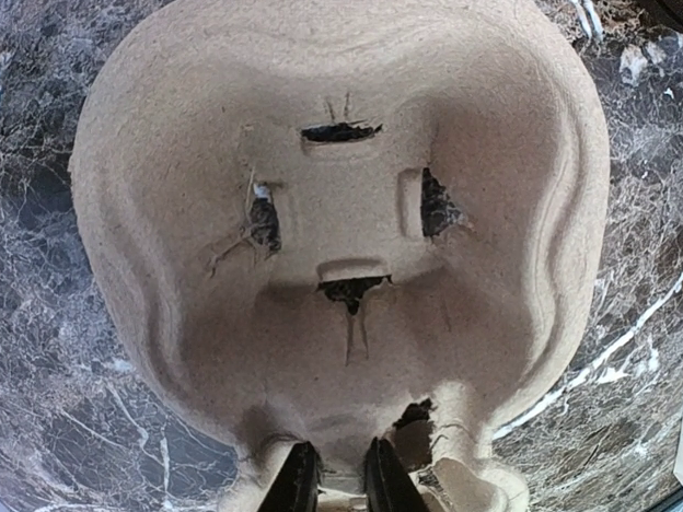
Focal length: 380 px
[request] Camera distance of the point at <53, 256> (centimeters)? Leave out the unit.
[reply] 11.1
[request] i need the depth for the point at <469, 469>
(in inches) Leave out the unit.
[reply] 3.5
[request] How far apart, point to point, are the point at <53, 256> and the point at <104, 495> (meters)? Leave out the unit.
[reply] 0.152
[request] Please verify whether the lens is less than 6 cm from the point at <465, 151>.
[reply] no
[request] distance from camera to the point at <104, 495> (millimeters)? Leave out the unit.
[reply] 159
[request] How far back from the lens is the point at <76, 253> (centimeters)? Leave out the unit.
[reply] 11.1
